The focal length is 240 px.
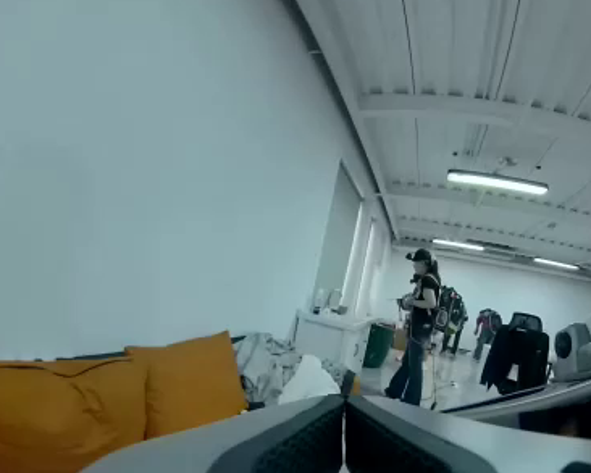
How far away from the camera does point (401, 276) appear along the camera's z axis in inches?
178.73

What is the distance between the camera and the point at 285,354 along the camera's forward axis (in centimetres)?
129.8

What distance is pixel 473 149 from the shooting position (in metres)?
2.249

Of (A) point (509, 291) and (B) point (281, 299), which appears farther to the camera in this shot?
(A) point (509, 291)

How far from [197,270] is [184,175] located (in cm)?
40.0

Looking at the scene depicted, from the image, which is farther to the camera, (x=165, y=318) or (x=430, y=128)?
(x=430, y=128)

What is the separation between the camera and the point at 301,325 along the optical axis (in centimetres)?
187.5

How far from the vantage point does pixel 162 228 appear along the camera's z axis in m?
0.894

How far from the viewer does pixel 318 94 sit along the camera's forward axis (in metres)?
1.880

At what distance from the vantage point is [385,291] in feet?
15.034

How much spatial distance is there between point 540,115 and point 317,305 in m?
2.567

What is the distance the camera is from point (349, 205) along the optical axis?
125.43 inches

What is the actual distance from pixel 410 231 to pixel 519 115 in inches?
140.37

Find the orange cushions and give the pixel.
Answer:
[91, 409]

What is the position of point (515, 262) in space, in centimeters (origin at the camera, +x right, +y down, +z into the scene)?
(441.4, 36.7, 371.3)

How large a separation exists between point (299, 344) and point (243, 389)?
0.864m

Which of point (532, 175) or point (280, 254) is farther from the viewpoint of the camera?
point (532, 175)

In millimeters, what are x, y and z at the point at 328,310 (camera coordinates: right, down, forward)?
(259, 600, 1889)
